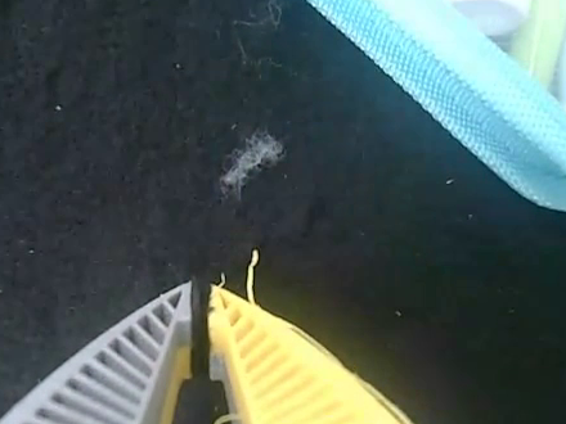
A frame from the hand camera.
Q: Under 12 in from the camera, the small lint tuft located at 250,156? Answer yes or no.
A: yes
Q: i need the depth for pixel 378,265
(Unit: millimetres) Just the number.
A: 151
